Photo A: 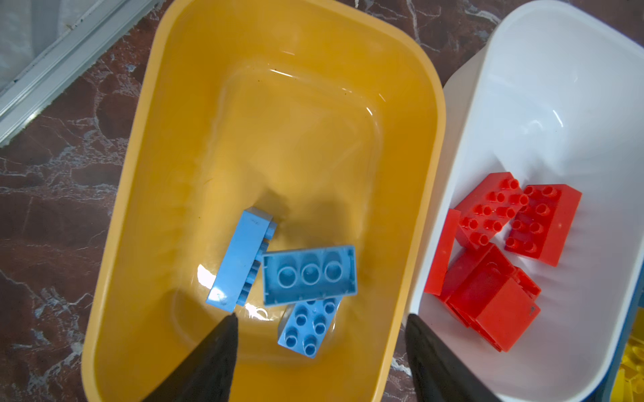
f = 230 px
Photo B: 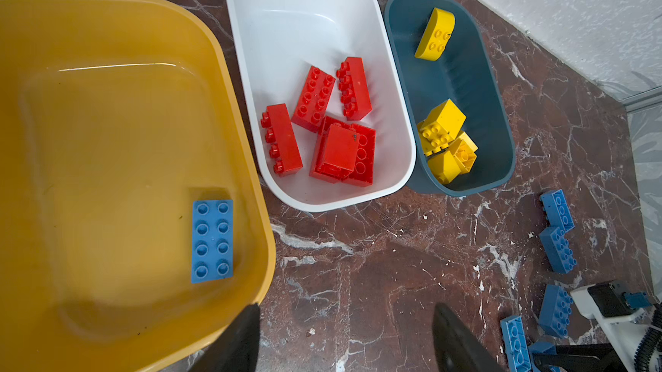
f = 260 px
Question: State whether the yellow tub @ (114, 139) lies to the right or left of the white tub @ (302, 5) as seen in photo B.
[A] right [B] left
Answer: [B]

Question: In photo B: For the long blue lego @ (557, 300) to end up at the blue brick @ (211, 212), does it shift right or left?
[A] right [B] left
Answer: [B]

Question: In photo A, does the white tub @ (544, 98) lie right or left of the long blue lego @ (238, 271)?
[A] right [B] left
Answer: [A]

